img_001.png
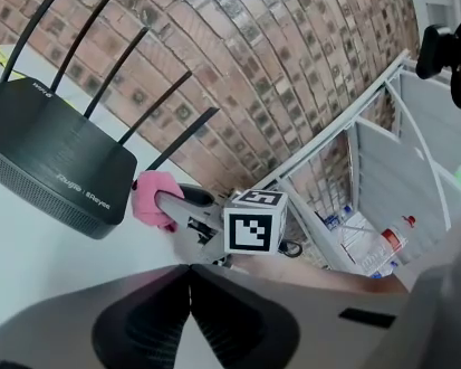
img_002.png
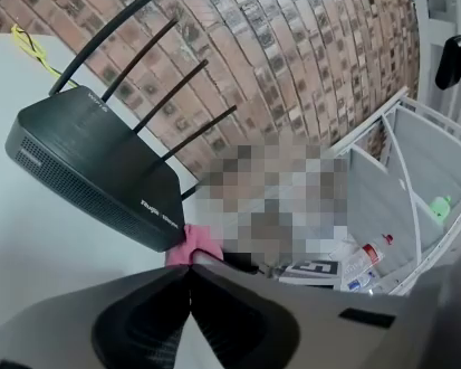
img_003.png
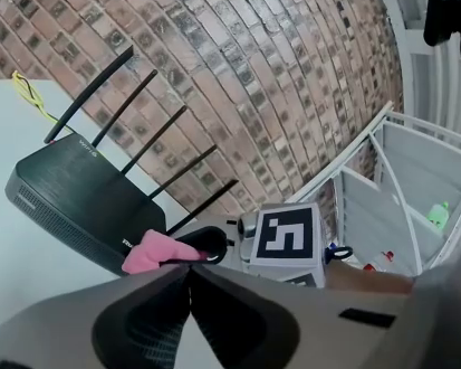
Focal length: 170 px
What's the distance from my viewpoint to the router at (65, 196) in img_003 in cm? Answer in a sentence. The router at (65, 196) in img_003 appears at a camera distance of 13.5 centimetres.
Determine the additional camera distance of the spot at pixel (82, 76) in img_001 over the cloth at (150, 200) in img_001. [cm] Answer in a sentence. Taking the cloth at (150, 200) in img_001 as the reference, the spot at pixel (82, 76) in img_001 is farther away by 3.9 centimetres.
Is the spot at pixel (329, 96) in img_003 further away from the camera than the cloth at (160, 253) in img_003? Yep
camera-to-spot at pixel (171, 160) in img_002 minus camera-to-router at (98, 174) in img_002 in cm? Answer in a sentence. The difference in camera distance, the spot at pixel (171, 160) in img_002 minus the router at (98, 174) in img_002, is 37.2 centimetres.
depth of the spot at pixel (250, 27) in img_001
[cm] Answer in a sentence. Seen from the camera, the spot at pixel (250, 27) in img_001 lies at a depth of 38.6 centimetres.
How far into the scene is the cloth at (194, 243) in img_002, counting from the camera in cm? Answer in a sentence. The distance from the camera to the cloth at (194, 243) in img_002 is 24.2 centimetres.
